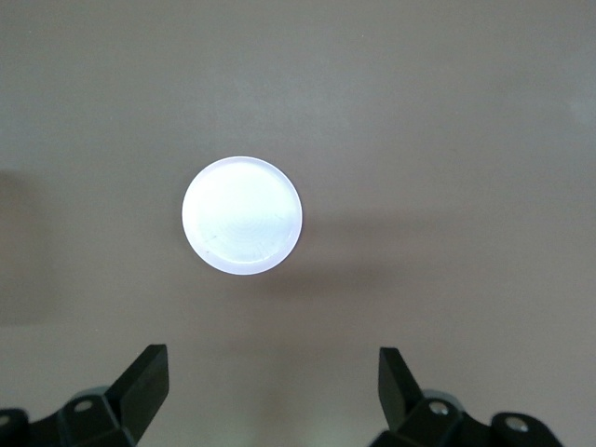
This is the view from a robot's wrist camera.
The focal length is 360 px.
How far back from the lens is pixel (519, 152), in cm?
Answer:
Approx. 55.1 cm.
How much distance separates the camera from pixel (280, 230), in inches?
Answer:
Approx. 22.2 in.
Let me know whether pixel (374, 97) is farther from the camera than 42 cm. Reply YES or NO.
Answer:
YES.
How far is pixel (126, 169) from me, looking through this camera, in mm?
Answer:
Approx. 555 mm.
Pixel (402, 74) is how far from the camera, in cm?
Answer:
Approx. 53.2 cm.
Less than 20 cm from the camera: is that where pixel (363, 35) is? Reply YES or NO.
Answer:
NO.
